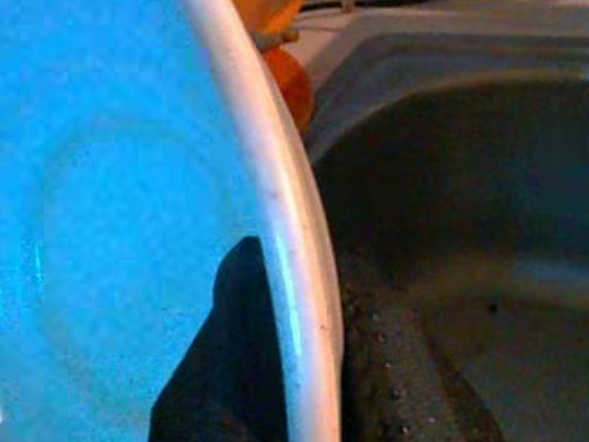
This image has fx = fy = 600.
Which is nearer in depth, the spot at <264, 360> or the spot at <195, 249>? The spot at <264, 360>
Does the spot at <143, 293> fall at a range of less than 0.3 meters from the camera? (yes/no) Yes
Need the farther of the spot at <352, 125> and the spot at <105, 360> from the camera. The spot at <352, 125>
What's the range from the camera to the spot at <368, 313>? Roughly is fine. 0.07 meters
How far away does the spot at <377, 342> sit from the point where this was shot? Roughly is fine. 0.07 meters
